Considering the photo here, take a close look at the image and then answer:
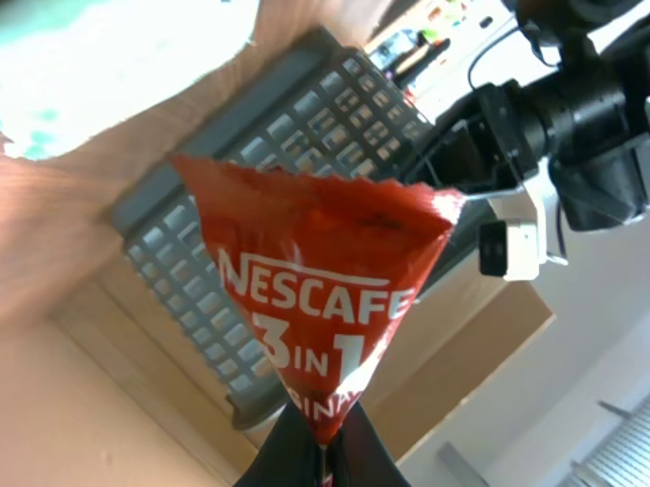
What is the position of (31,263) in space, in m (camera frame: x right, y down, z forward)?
(-0.282, 0.019, 0.419)

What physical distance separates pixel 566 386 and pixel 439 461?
0.88 metres

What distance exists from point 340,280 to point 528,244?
0.933ft

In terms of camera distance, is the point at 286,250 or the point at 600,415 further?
the point at 600,415

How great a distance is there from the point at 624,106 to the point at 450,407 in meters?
0.80

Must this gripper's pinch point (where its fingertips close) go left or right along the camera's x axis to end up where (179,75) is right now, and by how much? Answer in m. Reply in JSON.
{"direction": "left", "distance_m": 0.066}

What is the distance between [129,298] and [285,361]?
2.805 ft

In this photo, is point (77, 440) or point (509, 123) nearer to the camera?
point (509, 123)

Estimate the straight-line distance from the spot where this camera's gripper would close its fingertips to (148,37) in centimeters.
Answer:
14.5

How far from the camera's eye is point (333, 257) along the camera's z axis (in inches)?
2.68

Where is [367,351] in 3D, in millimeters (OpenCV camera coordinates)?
(7, 17, 70)

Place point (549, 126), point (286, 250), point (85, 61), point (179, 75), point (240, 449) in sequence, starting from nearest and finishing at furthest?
point (286, 250), point (85, 61), point (179, 75), point (549, 126), point (240, 449)

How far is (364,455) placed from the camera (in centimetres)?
6.3

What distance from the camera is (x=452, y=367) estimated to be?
97.0 cm

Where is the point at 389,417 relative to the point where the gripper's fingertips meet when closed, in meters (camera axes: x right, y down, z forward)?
(0.140, 0.344, 0.860)

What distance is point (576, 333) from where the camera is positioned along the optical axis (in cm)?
257.3

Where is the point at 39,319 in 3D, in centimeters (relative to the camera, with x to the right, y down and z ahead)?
(-51.1, 13.7, 78.3)

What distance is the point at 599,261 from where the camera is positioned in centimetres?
253.9

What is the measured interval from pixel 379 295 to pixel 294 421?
0.03m

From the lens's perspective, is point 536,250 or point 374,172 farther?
point 374,172

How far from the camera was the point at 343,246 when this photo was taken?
0.07 m

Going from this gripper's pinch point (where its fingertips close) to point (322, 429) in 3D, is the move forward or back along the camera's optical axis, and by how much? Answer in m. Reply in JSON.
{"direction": "back", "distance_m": 0.023}

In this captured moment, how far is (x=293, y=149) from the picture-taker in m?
0.45

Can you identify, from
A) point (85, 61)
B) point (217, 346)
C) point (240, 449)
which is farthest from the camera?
point (240, 449)

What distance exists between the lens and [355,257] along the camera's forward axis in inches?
2.67

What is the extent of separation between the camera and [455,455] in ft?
8.54

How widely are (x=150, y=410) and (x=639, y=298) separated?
9.151ft
